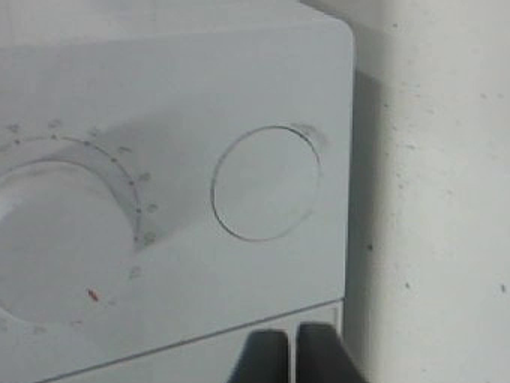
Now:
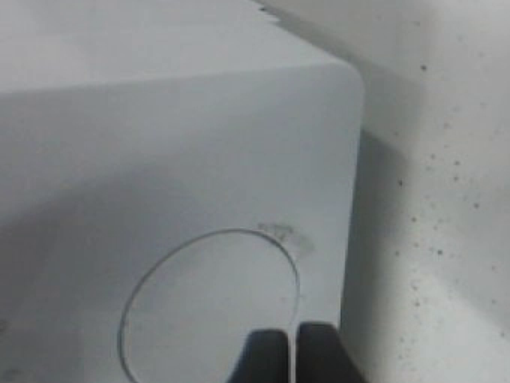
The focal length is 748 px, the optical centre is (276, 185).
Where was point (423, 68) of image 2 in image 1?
[394, 26]
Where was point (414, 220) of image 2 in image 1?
[394, 127]
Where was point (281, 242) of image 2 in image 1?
[307, 137]
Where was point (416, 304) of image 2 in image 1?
[397, 184]
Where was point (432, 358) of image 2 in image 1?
[409, 218]
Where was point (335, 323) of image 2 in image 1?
[345, 197]
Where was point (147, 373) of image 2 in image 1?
[227, 216]
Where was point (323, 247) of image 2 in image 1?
[334, 141]
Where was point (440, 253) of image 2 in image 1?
[410, 145]
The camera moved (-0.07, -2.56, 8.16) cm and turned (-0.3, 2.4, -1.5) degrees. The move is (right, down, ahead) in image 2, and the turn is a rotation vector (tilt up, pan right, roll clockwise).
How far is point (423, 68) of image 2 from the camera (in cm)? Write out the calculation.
Match in image 1: (394, 26)
Lens distortion: small
With the camera's turn undone = (394, 26) rotated by (0.3, -2.4, 1.5) degrees = (366, 26)
Parallax in x = 366 − 423 = -57 px
Pixels from centre = 366 − 276 = 90 px
Depth = (focal length × move right − pixels from centre × move ahead) ÷ parallax = (748 × (-0.07) − 90 × 8.16) ÷ (-57) = (-52.36 − 734.4) ÷ (-57) = -786.76 ÷ (-57) = 13.8 cm
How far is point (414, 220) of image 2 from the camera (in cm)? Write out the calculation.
Match in image 1: (394, 127)
Lens distortion: small
With the camera's turn undone = (394, 127) rotated by (0.3, -2.4, 1.5) degrees = (364, 126)
Parallax in y = 126 − 220 = -94 px
Pixels from centre = 126 − 185 = -59 px
Depth = (focal length × move down − pixels from centre × move ahead) ÷ parallax = (748 × (-2.56) − (-59) × 8.16) ÷ (-94) = (-1914.88 − (-481.44)) ÷ (-94) = -1433.44 ÷ (-94) = 15.2 cm
